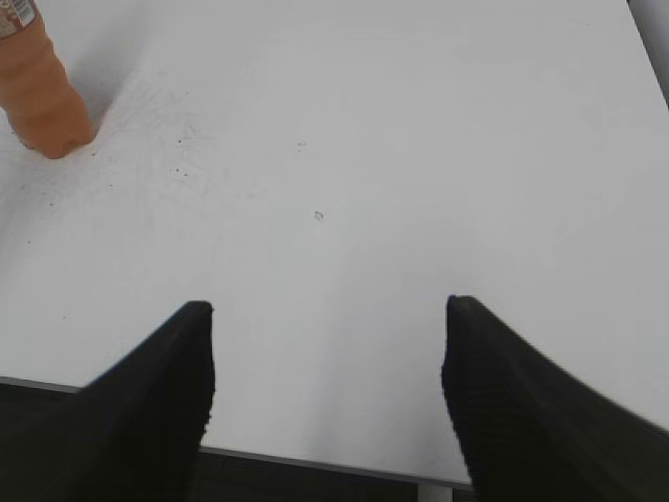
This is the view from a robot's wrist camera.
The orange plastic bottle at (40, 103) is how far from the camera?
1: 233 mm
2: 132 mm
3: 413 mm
3

